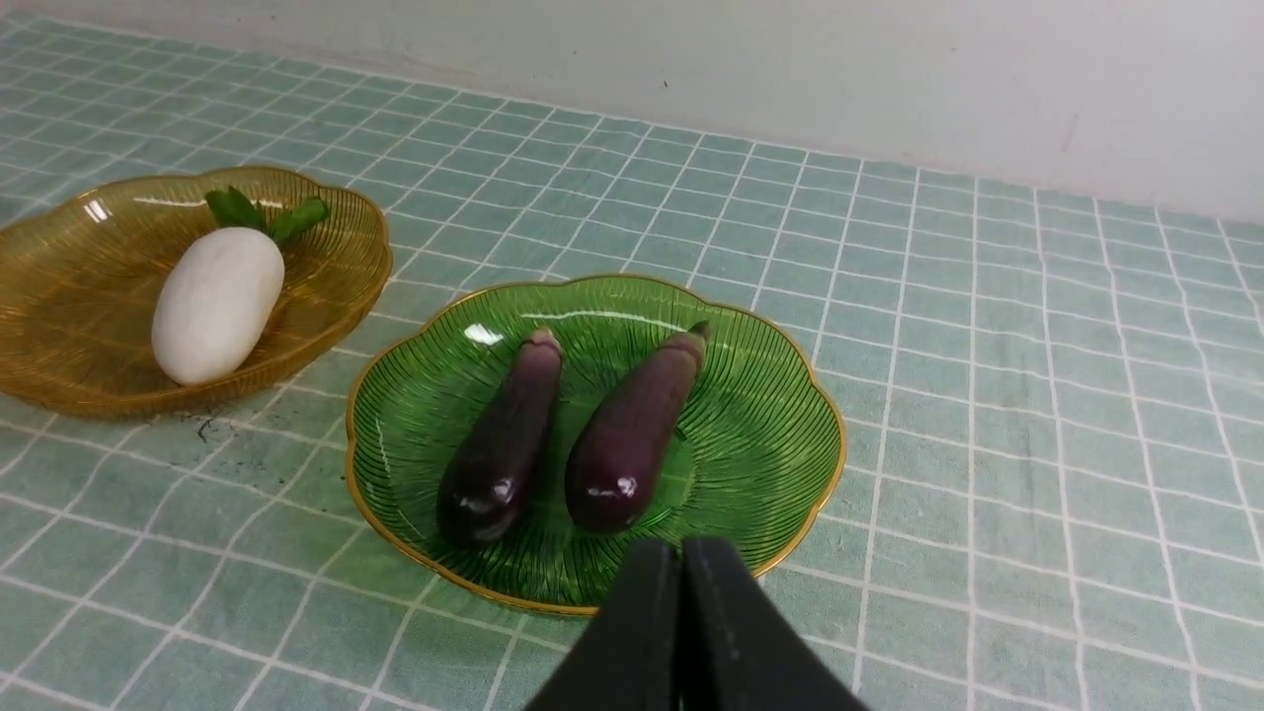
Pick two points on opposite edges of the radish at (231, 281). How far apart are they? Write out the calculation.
Physical size ≈ 6.1 cm
Edges: (183, 255), (274, 305)
Size in the image = √((274 − 183)² + (305 − 255)²) = 104 px
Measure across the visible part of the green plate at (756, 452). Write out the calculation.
Physical size ≈ 24.9 cm
Edges: (346, 467), (841, 422)
Size in the image = √((841 − 346)² + (467 − 422)²) = 497 px
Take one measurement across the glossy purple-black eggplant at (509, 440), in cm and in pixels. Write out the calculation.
Physical size ≈ 3.7 cm
Edges: (476, 422), (542, 458)
Size in the image = √((542 − 476)² + (458 − 422)²) = 75 px
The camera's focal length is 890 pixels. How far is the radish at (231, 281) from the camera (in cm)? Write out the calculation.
Distance from the camera = focal length × physical size / size in the image = 890 × 6.1 / 104 = 52.2 cm
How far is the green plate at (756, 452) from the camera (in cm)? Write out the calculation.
Distance from the camera = focal length × physical size / size in the image = 890 × 24.9 / 497 = 44.6 cm
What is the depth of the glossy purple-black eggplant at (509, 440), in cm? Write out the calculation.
Distance from the camera = focal length × physical size / size in the image = 890 × 3.7 / 75 = 43.9 cm
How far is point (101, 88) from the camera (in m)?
0.843
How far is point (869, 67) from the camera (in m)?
0.760
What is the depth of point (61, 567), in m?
0.416
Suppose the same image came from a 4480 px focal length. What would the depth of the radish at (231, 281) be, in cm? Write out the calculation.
Distance from the camera = focal length × physical size / size in the image = 4480 × 6.1 / 104 = 262.8 cm
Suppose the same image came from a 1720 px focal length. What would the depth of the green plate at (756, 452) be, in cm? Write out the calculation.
Distance from the camera = focal length × physical size / size in the image = 1720 × 24.9 / 497 = 86.2 cm
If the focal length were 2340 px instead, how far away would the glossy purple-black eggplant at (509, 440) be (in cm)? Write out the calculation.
Distance from the camera = focal length × physical size / size in the image = 2340 × 3.7 / 75 = 115.4 cm
